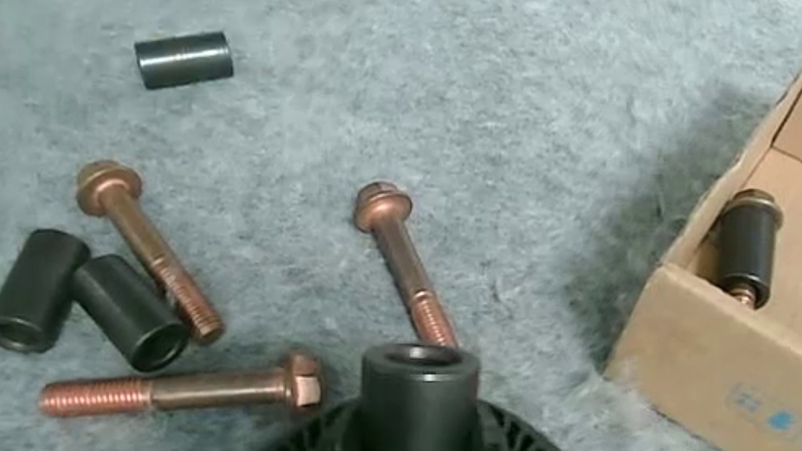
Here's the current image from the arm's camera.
**Question:** Check whether the width of the single black sleeve at (184, 57) is under 0.7 cm.
**Answer:** No.

**Question:** In this picture, how far from the camera is the open brown cardboard box at (793, 378)?
**Answer:** Roughly 17.5 cm.

**Question:** how far is it the single black sleeve at (184, 57) to the open brown cardboard box at (793, 378)
**Answer:** Roughly 23.7 cm.

**Question:** depth from camera for the single black sleeve at (184, 57)
**Answer:** Roughly 28.0 cm.

